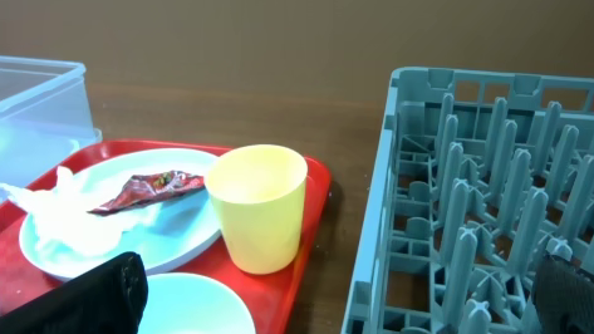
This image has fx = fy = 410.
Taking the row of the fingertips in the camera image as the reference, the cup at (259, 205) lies above it.
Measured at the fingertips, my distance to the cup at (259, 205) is 19.4 cm.
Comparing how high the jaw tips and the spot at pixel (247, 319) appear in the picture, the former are higher.
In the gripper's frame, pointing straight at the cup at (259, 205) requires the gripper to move down.
